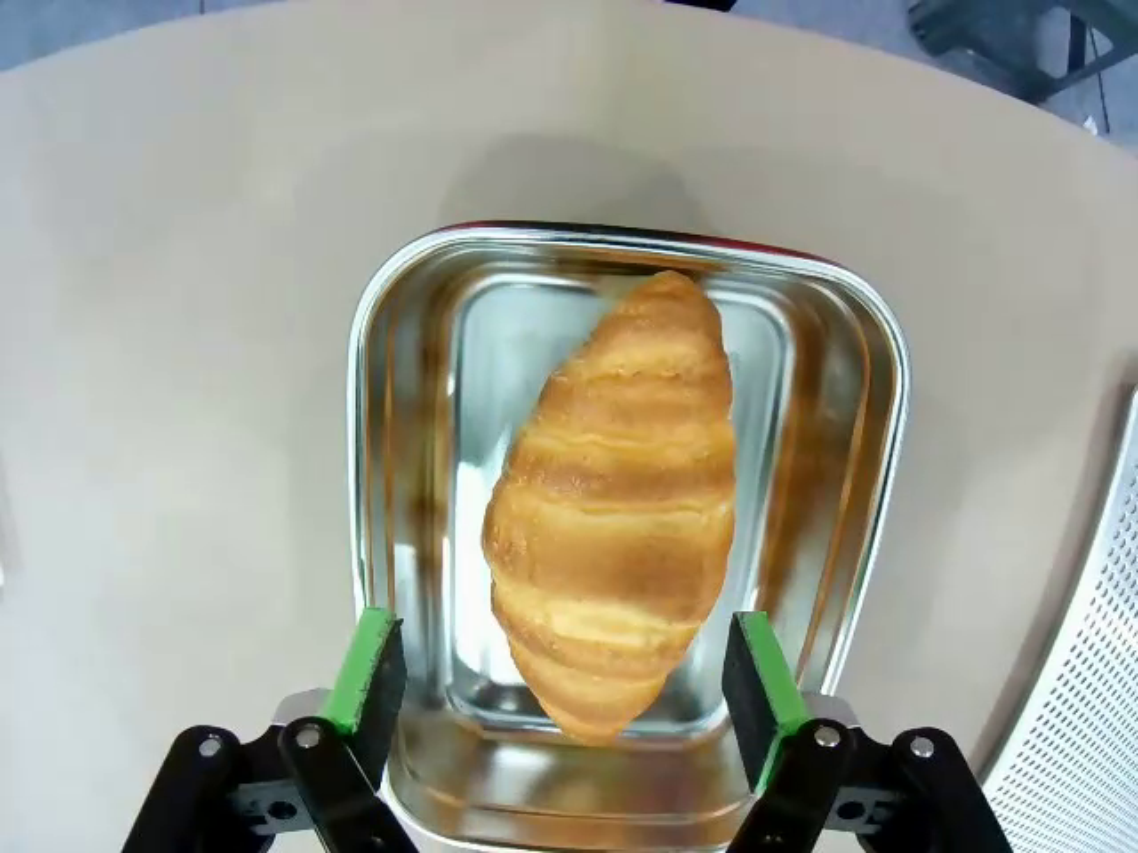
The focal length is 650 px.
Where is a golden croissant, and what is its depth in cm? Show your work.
Location: (614, 498)
Endpoints: (511, 449), (728, 557)
Apparent size = √((728 - 511)² + (557 - 449)²) = 242 px
True size ≈ 6.1 cm
Distance from the camera = focal length × true size / apparent size = 650 × 6.1 / 242 = 16.4 cm
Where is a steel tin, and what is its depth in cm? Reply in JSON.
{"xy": [400, 356], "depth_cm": 15.6}
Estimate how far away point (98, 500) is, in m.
0.210
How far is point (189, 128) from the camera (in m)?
0.168
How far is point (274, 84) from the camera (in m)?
0.165
